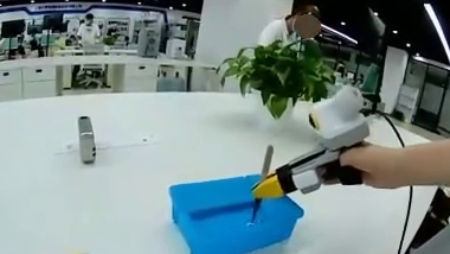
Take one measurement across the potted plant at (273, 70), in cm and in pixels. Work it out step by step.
Real size ≈ 21.8 cm
Edge pixels: (263, 46), (290, 107)
Size in pixels = sqrt((290 - 263)^2 + (107 - 46)^2) = 67 px
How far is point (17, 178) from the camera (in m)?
0.345
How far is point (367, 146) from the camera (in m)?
0.288
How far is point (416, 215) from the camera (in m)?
0.443
